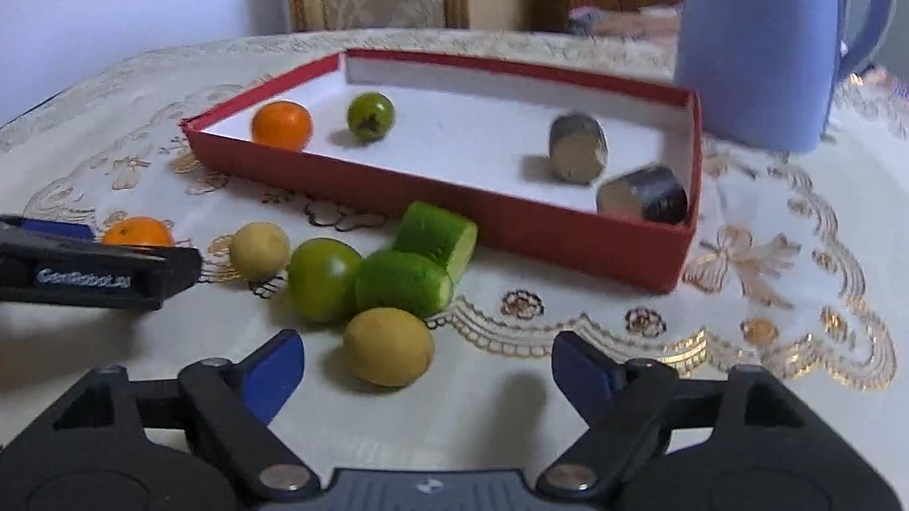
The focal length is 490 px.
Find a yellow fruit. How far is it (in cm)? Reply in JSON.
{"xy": [389, 348], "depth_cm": 15.8}
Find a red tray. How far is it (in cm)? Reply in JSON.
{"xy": [465, 147], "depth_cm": 32.3}
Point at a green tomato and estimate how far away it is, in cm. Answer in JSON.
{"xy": [370, 112], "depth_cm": 32.4}
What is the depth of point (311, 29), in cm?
94.8
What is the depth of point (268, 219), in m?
0.268
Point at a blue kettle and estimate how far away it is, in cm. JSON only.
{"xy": [763, 59], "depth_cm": 29.1}
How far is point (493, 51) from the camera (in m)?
0.543
